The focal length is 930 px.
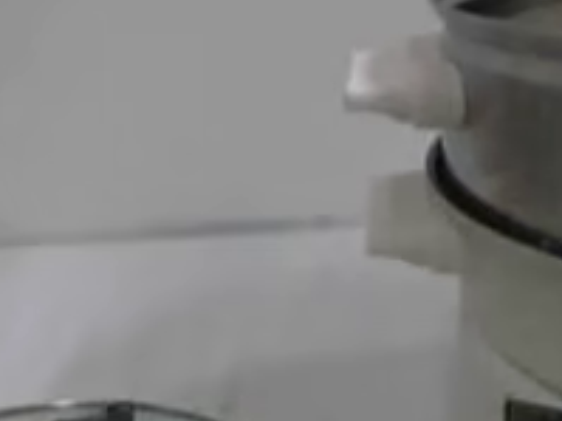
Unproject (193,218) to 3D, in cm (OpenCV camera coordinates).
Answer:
(-7.2, 0.7, 75.8)

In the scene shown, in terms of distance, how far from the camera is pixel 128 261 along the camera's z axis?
2.346 feet

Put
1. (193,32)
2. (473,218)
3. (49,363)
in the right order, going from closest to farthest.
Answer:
1. (473,218)
2. (49,363)
3. (193,32)

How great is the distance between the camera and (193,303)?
636 millimetres

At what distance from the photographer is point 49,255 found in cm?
73.9

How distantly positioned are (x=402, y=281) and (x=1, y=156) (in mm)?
339

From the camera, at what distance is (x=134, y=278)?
685 mm

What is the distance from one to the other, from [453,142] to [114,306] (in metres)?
0.34

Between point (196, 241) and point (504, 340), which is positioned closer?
point (504, 340)

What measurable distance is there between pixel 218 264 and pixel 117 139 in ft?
0.44

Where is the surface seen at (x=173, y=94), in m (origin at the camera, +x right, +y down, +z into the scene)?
(-0.084, -0.090, 0.724)

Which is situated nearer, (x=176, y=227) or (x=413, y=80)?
(x=413, y=80)

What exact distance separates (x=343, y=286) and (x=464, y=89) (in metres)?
0.32

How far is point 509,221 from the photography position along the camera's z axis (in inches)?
12.84

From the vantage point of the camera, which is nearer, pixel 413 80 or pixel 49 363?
pixel 413 80

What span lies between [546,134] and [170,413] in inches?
11.03

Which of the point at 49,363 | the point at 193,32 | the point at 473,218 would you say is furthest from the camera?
the point at 193,32

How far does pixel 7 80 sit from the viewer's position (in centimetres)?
72.6

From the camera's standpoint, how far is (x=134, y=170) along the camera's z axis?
746 mm

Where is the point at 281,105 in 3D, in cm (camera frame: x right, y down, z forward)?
(0.0, -8.2, 72.5)

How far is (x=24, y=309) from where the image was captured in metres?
0.65

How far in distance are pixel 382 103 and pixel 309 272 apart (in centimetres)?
33.2

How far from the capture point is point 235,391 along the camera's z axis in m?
0.53
